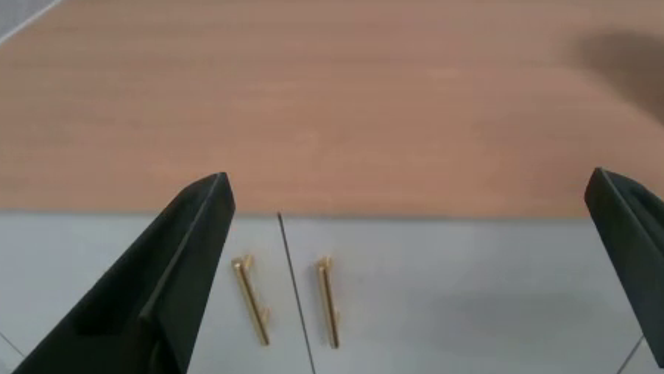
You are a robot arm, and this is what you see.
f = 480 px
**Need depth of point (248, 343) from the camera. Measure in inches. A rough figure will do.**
Close to 23 inches.

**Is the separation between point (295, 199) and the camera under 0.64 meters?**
Yes.

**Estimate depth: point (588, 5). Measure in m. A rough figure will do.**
Depth: 0.71 meters.

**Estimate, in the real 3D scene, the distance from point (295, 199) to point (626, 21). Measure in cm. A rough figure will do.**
57 centimeters

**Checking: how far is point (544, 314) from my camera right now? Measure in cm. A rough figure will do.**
About 51 centimeters from the camera.

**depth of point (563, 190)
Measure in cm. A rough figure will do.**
40 centimeters from the camera.

